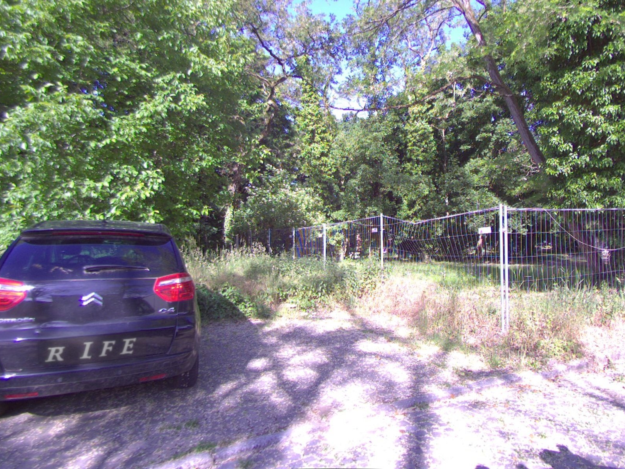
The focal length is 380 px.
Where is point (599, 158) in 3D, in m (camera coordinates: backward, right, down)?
(-6.61, 5.16, -1.31)

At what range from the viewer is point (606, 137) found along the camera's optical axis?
21.0ft

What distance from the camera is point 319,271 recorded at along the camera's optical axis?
8683 millimetres

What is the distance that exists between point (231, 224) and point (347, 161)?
8736 mm

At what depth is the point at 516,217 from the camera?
2244cm

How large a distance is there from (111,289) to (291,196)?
18.1 metres

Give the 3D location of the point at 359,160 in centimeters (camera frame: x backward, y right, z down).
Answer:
(-2616, 323, -484)

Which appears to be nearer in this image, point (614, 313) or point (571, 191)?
point (614, 313)

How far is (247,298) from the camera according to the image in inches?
312

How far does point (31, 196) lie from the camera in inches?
369

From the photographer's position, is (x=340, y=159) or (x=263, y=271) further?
(x=340, y=159)

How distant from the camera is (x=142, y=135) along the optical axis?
1138cm

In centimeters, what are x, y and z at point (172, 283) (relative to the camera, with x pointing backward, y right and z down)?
(-351, -124, 42)

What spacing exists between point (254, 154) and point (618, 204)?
9523mm

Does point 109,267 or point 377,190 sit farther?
point 377,190

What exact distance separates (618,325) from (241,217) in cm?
2050

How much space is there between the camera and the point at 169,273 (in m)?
3.58

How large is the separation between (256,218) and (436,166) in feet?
53.4

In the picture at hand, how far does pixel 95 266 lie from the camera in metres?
3.29

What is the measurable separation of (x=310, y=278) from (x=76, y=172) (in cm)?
657

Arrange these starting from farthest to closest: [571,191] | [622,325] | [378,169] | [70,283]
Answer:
[378,169]
[571,191]
[622,325]
[70,283]

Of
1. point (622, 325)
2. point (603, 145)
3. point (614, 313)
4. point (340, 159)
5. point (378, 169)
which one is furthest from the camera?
point (340, 159)

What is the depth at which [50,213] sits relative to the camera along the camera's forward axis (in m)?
11.1
